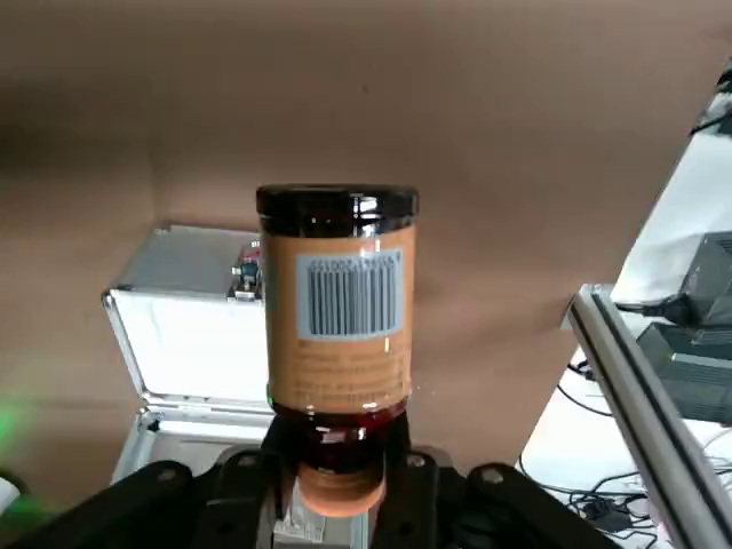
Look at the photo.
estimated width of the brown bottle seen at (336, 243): 4 centimeters
